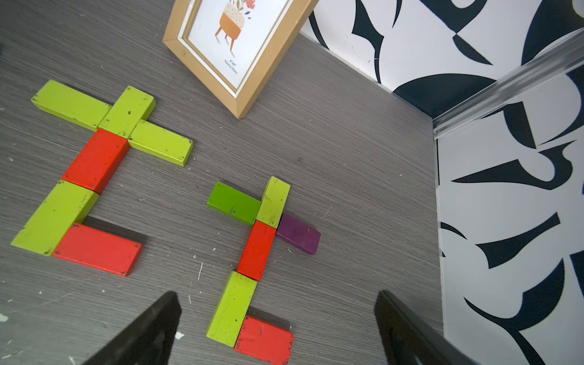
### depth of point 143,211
22.2 cm

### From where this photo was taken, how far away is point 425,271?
33.3 cm

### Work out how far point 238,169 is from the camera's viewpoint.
27.2 cm

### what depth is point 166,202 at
23.2 cm

